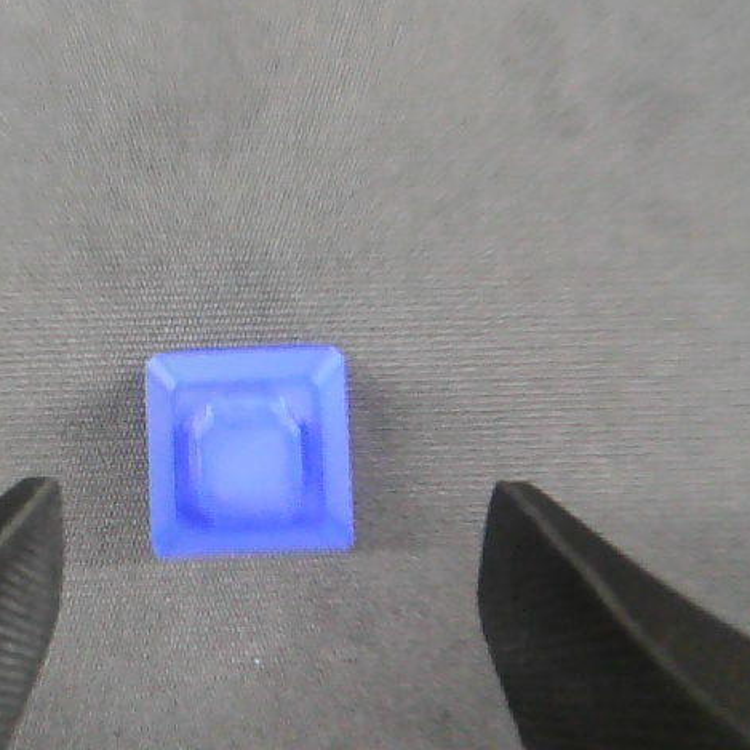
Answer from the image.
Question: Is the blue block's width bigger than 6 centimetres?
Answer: No.

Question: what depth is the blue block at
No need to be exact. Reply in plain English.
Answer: Somewhere near 17 centimetres.

